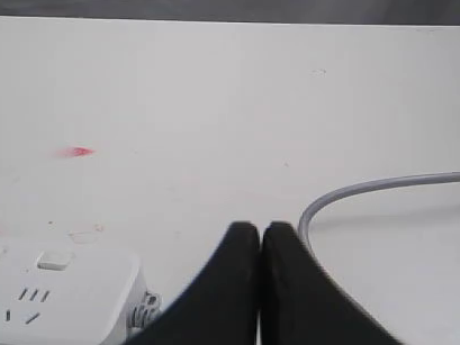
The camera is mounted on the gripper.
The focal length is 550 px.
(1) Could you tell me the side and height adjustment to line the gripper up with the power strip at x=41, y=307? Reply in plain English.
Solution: 110mm to the left and 112mm down.
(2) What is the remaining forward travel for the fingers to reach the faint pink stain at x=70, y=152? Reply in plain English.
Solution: Around 333mm forward.
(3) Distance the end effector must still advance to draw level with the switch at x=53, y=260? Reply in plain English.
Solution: Estimated 172mm.
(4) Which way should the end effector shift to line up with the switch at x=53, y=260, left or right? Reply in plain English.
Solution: Left, as far as I can tell.
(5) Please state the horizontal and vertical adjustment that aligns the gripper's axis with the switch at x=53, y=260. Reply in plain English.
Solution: Move the gripper 113mm to the left and 104mm down.
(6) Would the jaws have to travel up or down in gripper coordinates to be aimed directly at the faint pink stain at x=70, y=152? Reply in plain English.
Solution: Shift down.
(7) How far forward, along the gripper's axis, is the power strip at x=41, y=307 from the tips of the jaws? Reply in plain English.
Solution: About 141mm.
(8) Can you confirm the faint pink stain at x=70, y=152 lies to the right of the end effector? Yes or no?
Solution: no
